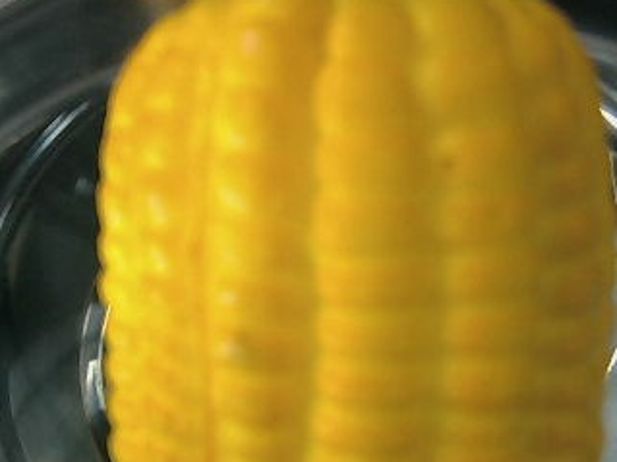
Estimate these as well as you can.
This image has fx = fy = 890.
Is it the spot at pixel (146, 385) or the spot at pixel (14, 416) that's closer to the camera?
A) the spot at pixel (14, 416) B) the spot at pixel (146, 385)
B

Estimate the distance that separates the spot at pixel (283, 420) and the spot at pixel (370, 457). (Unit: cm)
0.8 centimetres

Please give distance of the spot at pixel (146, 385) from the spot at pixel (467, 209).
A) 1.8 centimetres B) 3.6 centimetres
B

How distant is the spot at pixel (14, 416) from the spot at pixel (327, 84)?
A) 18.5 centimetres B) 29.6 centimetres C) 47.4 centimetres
A

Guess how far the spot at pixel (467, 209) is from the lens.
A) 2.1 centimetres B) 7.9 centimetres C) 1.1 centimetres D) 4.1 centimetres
B

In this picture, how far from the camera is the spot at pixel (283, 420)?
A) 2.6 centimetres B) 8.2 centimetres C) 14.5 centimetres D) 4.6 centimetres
B

